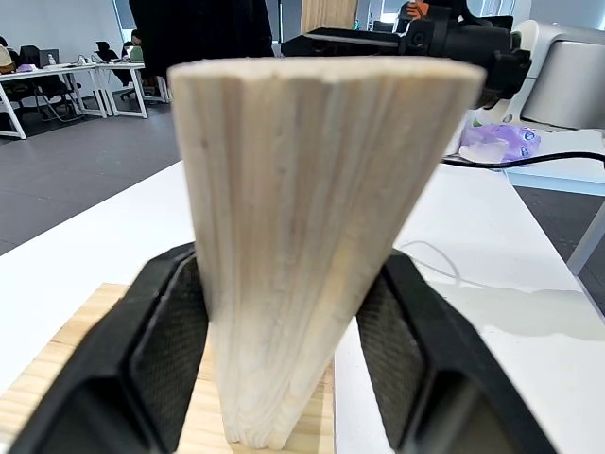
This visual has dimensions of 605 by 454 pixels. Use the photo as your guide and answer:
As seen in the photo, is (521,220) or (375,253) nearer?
(375,253)

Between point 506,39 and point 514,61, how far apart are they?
0.014m

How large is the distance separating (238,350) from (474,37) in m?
0.213

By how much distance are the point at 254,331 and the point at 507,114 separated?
222 millimetres

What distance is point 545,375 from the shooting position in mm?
230

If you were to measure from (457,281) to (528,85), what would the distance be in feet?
0.674

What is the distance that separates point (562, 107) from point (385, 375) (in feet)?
0.699

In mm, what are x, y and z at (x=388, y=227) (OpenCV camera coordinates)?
(20, -2, 62)

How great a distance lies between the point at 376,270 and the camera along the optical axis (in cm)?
7.0

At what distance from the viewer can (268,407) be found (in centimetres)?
12.0

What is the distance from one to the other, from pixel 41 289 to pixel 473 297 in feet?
1.544

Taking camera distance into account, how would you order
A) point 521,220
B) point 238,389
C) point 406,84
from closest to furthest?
point 406,84 < point 238,389 < point 521,220

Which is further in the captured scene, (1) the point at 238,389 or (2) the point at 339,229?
(1) the point at 238,389

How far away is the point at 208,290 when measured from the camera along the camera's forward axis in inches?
3.12

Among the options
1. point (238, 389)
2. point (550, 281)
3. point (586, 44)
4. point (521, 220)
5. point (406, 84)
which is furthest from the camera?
point (521, 220)

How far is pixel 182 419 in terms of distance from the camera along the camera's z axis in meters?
0.078

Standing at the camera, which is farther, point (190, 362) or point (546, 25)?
point (546, 25)

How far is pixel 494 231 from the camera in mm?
408

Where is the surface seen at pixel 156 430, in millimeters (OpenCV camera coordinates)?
(-31, 43, 64)

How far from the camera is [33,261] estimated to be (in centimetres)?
35.7

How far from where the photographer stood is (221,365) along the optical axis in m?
0.106

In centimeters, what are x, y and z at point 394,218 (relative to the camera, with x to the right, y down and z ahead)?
(2.1, -0.4, 6.1)

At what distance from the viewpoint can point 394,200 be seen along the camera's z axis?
5.9cm
